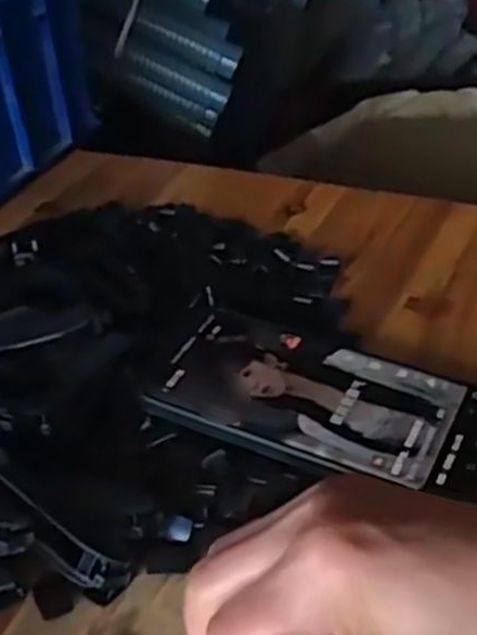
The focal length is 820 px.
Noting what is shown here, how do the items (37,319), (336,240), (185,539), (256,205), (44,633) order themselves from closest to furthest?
(44,633), (185,539), (37,319), (336,240), (256,205)

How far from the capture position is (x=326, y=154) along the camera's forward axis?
115.3 centimetres

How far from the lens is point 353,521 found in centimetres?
22.5

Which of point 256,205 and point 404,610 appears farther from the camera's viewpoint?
point 256,205

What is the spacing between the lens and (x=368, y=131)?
1.160 meters

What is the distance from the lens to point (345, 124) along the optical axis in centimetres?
116.5

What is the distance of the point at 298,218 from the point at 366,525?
1.158ft

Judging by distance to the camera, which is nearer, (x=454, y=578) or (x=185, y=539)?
(x=454, y=578)

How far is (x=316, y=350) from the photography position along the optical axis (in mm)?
406

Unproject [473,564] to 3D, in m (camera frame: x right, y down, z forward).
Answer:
(0.065, 0.068, 0.220)

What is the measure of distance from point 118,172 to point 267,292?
0.222 m

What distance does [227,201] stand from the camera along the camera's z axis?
587 millimetres

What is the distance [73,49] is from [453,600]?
0.555m

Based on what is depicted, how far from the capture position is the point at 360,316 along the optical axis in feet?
1.500

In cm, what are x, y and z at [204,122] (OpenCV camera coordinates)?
(-3.7, -20.6, 90.4)

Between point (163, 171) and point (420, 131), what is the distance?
65.3 cm

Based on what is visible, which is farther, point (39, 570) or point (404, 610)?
point (39, 570)

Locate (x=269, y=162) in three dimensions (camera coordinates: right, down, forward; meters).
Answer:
(0.040, -0.200, 1.097)

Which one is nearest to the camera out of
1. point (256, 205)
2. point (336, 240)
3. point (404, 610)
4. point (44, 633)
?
point (404, 610)

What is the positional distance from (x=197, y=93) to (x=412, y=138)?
0.421 metres

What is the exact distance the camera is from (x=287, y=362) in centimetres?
40.0

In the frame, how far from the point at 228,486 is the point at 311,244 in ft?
0.682

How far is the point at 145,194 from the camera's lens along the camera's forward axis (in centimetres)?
60.4
